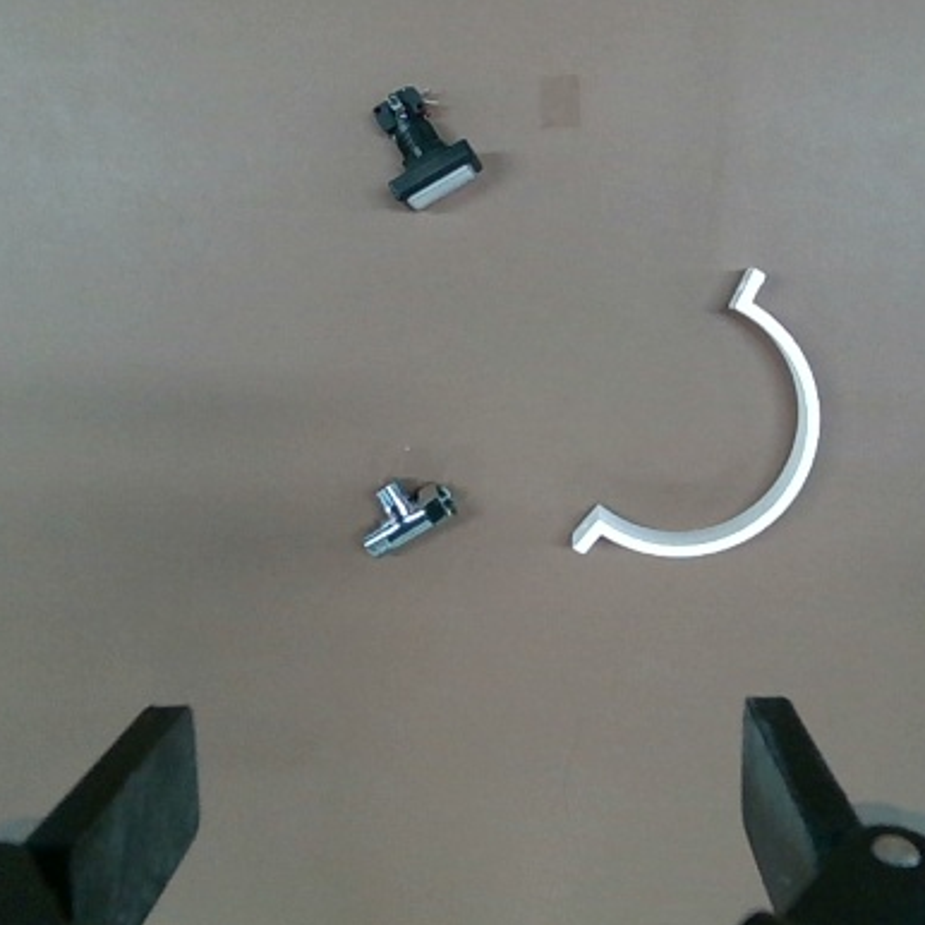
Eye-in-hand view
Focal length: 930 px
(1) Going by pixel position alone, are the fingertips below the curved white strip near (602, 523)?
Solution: Yes.
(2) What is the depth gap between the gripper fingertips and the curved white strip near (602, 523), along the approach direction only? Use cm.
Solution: 38.9 cm.
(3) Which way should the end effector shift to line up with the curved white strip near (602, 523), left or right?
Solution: Right.
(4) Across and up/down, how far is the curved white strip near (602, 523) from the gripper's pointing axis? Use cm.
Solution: Right: 5.2 cm / down: 6.3 cm.
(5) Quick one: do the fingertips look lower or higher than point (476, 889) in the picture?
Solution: Higher.
